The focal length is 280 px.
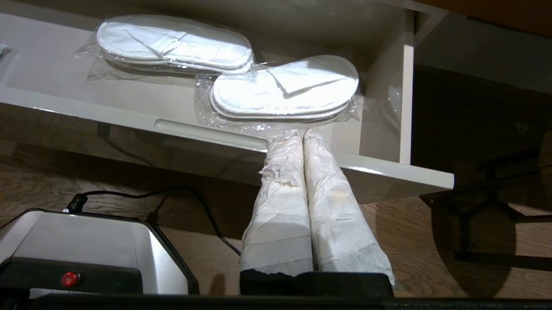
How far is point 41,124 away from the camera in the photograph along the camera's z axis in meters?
0.332

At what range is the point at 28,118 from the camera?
12.42 inches

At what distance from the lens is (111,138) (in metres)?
0.348

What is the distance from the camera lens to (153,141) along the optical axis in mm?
327

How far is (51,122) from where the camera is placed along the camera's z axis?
12.62 inches
